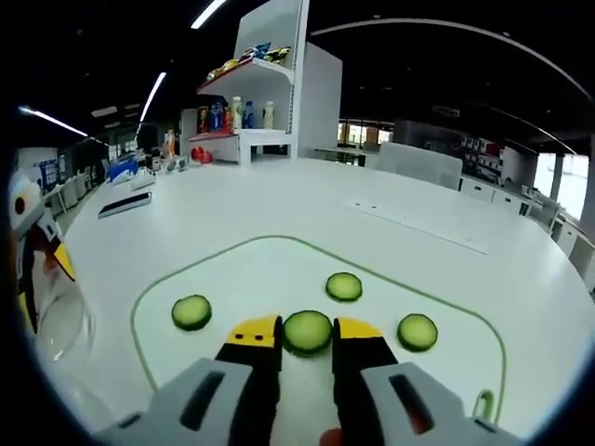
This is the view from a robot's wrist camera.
**Question:** Which lies at the greater depth: the surface at <321, 250> or the surface at <311, 328>?
**Answer:** The surface at <321, 250>

**Question:** From this vantage point, how far off is the surface at <204, 109>? Roughly is fine.
**Answer:** Roughly 103 cm

**Question:** is the surface at <236, 162> further away than 40 cm from cam
Reply YES or NO.
**Answer:** YES

**Question:** How far off is the surface at <194, 194> from whoever took this picture? Roughly is fine.
**Answer:** Roughly 40 cm

**Question:** please estimate depth for the surface at <473, 267>
Roughly is fine.
**Answer:** Roughly 19 cm

